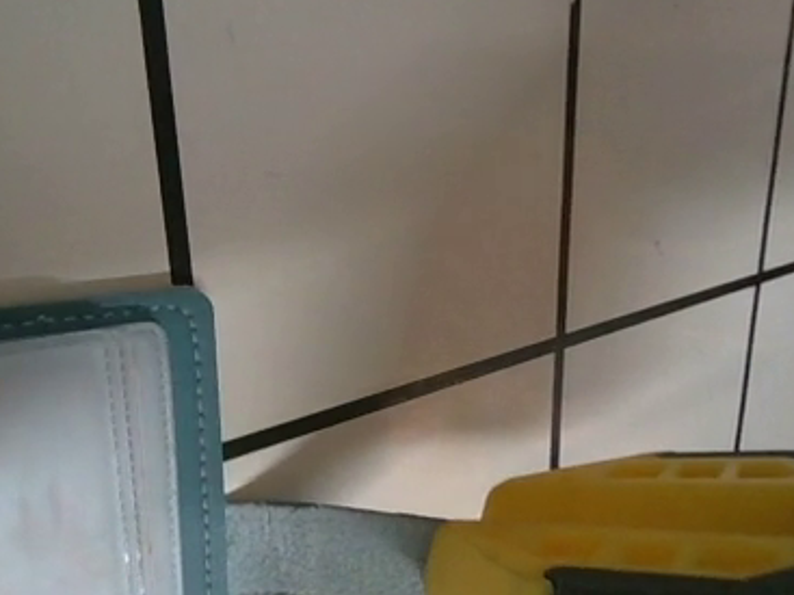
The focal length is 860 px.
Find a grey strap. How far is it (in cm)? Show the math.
Location: (351, 559)
Endpoints: (228, 551), (422, 567)
Apparent size = sqrt((422 - 228)^2 + (567 - 551)^2) = 195 px
Real size: about 3.8 cm
Depth = focal length * real size / apparent size = 860 * 3.8 / 195 = 16.8 cm
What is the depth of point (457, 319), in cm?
18.8
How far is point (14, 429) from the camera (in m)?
0.13
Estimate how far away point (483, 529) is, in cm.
14.4
